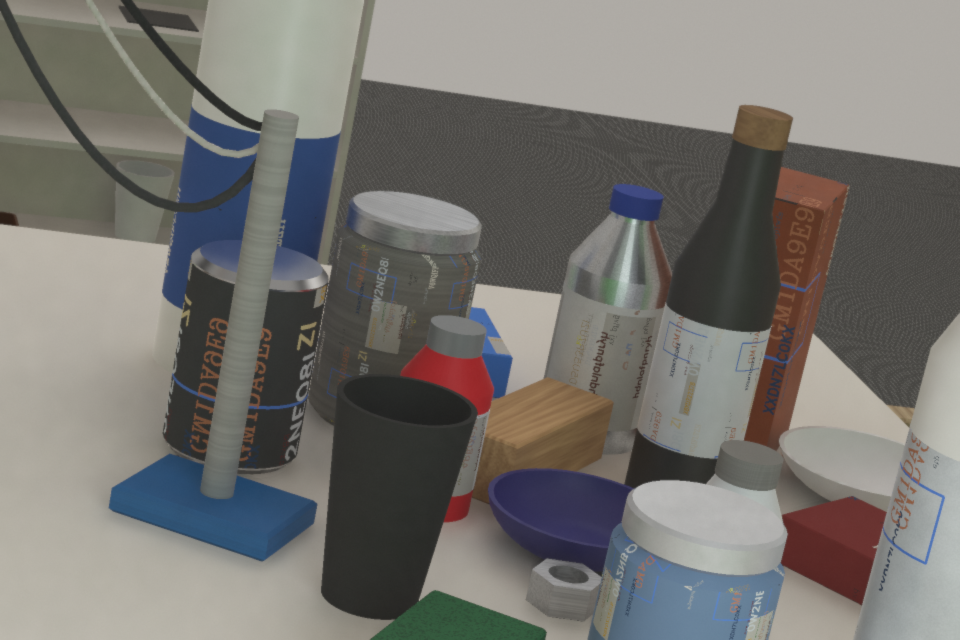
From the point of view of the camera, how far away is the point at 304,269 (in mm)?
1212

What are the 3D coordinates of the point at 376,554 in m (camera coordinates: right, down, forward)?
(-0.048, 0.109, 1.063)

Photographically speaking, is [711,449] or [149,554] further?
[711,449]

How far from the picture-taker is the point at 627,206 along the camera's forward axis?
1326 millimetres

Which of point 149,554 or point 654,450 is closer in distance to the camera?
point 149,554

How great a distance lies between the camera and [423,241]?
126.8 centimetres

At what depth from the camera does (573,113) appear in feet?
19.327

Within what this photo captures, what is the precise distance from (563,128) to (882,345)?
1531 millimetres

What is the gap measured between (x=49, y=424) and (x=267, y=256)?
20.1 cm

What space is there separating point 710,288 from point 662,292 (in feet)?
0.332

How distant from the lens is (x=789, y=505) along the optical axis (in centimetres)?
133.3

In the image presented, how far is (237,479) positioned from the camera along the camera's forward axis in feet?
3.833

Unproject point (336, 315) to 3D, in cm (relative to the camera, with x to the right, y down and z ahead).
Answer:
(-8.2, -0.3, 129.5)

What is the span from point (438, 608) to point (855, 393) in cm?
62.2

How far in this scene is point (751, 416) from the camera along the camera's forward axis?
1.363 meters

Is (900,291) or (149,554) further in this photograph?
(900,291)

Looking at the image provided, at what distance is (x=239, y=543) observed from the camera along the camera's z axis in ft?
3.655
